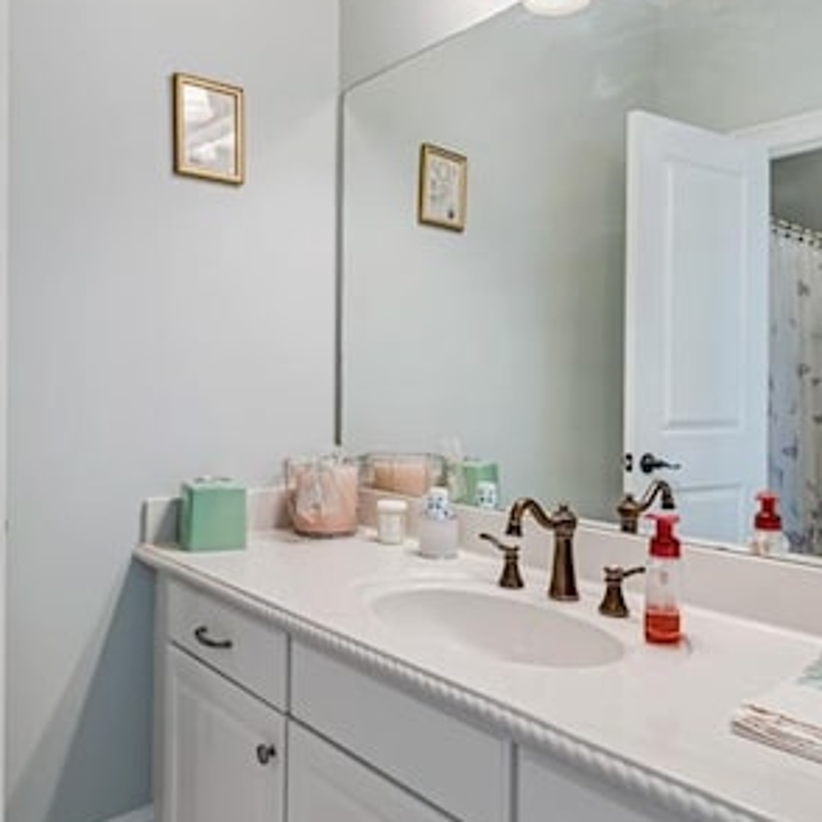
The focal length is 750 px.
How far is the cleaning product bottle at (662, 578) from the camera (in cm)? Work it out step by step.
Opposite edges: (660, 512), (662, 646)
Physical size ~ 19.0 cm
Size in pixels = sqrt((662 - 660)**2 + (646 - 512)**2) = 134 px
Distance from the camera = focal length * physical size / size in pixels = 750 * 19.0 / 134 = 106.3 cm
